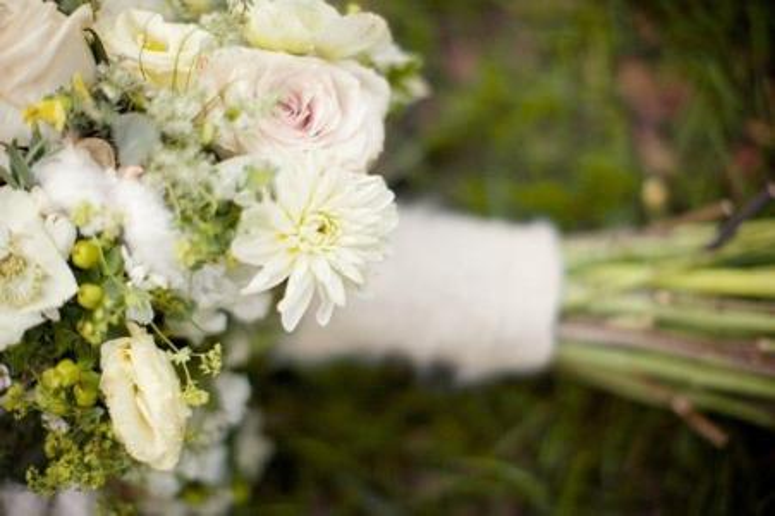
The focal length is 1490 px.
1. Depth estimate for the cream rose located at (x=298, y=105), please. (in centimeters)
58.1 centimetres
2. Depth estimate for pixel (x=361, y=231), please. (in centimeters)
56.6 centimetres
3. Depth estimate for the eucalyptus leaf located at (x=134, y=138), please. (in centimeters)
56.6 centimetres
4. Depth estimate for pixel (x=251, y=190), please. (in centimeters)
54.4 centimetres
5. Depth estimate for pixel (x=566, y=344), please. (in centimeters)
81.8 centimetres
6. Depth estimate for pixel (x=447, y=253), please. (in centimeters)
80.9 centimetres
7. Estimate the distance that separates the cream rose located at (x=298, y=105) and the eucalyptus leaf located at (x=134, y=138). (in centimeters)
6.4 centimetres
